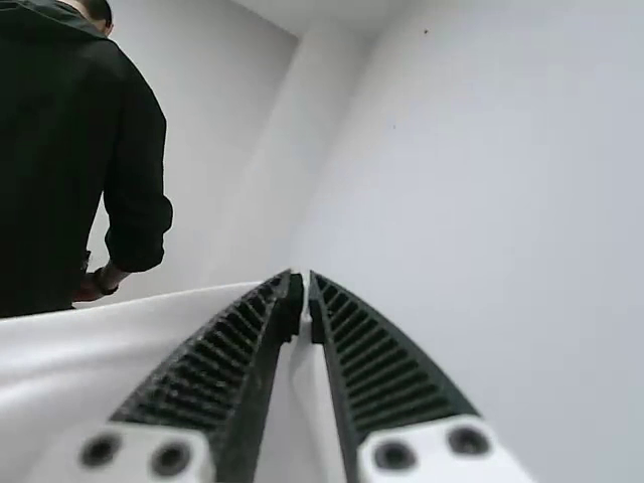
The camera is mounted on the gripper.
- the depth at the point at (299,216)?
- Around 1482 mm.
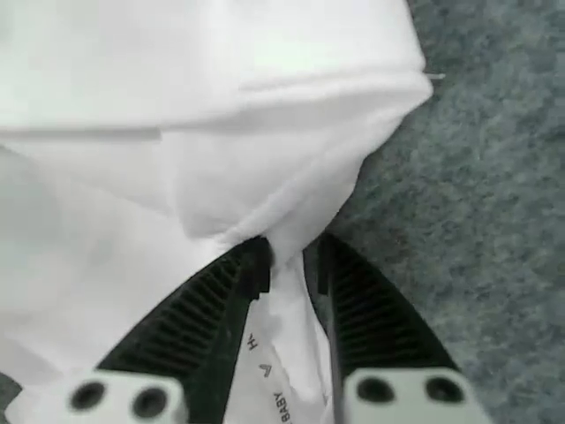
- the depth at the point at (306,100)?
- Around 100 mm.
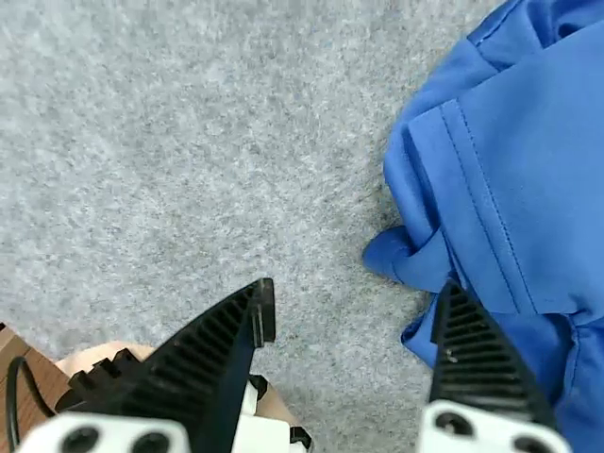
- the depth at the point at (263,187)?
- Around 182 mm.
